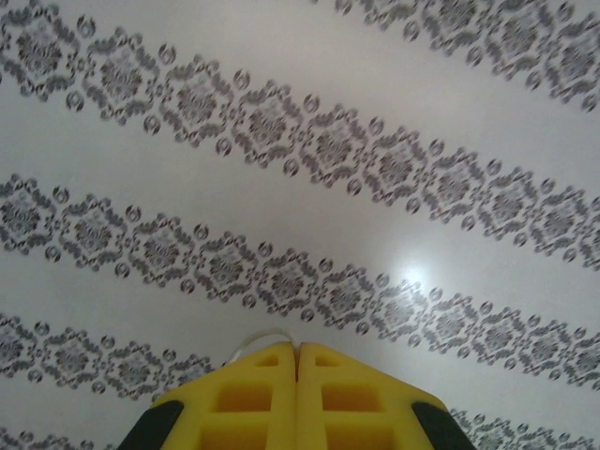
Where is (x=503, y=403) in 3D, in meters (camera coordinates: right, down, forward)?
(0.243, 0.203, 0.421)

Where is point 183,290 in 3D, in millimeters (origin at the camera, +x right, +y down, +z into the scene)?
(-104, 58, 347)

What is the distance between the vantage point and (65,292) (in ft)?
1.107

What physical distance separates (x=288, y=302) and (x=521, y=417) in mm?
321

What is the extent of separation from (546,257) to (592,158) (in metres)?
0.101

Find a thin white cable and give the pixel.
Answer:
(256, 337)

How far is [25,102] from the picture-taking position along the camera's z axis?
0.936 feet

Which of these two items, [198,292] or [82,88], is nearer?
[82,88]

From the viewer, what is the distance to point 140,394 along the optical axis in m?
0.378

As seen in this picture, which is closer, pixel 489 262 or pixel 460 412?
pixel 489 262

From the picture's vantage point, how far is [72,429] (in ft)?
1.258

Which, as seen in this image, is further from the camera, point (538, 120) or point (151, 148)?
point (538, 120)

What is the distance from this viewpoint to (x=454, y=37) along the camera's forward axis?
0.301 meters

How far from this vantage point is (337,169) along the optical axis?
12.79 inches

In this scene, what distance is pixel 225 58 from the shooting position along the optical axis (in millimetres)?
290

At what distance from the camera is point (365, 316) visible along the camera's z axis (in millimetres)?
372

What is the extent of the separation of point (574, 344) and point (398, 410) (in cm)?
46.0

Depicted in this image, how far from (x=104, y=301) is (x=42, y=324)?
0.065 m
